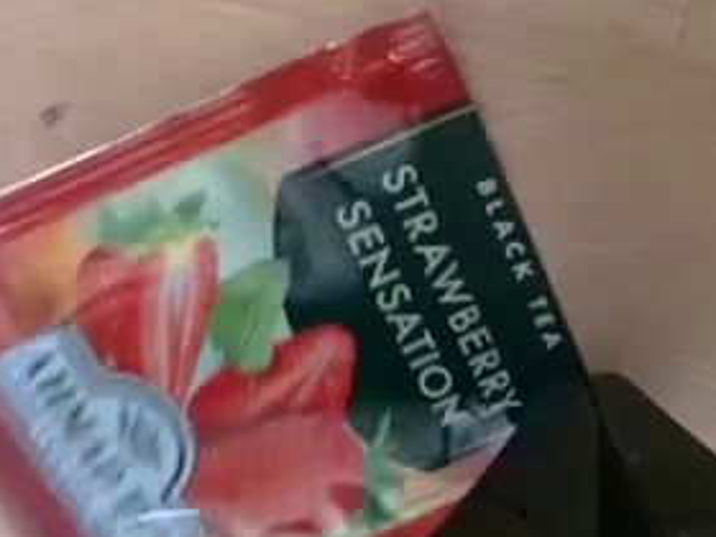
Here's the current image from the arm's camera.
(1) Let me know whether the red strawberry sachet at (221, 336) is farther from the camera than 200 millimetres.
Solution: No.
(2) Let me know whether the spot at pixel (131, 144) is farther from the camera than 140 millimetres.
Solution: No.
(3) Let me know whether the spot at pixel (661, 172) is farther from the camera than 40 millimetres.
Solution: Yes.
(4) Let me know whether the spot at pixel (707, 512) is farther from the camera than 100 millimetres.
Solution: No.
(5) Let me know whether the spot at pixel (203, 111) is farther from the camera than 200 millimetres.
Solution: No.
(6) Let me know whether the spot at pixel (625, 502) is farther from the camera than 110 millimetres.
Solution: No.
